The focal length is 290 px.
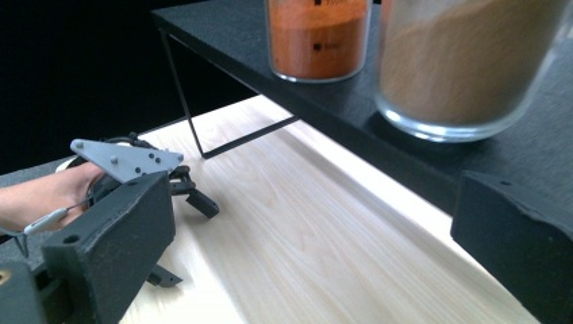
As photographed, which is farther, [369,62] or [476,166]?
[369,62]

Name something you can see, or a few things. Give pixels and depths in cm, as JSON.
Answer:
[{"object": "orange jar", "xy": [318, 41], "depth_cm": 14.7}, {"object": "brown jar", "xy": [458, 66], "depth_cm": 9.2}]

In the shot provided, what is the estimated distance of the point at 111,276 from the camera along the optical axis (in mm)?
62

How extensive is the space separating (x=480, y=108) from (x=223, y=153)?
0.378m

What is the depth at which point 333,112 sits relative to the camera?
0.438 feet

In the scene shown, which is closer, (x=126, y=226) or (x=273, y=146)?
(x=126, y=226)

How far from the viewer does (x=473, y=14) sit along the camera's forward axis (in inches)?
3.26

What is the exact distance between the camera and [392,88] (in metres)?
0.111

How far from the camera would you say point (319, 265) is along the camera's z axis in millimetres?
287

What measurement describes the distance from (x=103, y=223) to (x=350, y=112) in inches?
4.09

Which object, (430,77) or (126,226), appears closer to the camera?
(126,226)

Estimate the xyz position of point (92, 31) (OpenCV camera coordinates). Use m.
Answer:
(-0.668, -0.449, 1.006)

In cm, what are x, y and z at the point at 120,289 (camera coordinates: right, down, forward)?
(-3.7, 2.9, 6.5)

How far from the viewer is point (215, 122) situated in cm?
51.4

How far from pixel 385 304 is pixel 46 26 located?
125.1 cm

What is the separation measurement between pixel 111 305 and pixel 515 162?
5.03 inches

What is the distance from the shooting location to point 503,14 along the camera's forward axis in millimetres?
81

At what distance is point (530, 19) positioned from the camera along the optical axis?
0.267 feet
